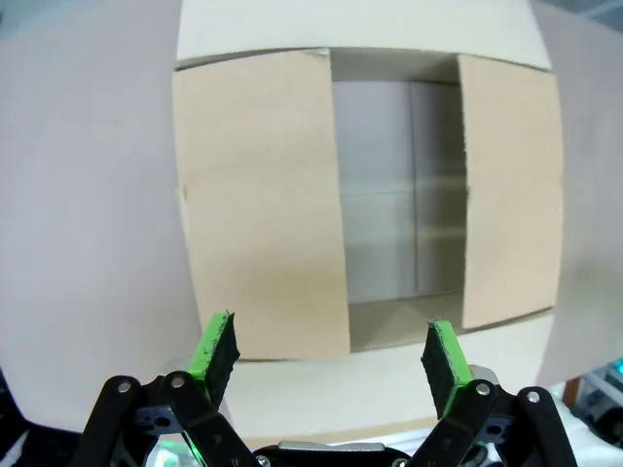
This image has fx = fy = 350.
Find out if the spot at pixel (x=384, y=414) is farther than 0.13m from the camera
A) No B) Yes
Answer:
B
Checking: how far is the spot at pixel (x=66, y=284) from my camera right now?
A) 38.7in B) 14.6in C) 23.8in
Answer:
B
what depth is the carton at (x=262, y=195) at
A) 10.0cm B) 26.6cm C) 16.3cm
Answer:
B
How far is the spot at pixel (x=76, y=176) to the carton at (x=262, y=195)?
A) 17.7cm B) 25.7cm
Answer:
B
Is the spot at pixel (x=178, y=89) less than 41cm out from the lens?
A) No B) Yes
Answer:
B
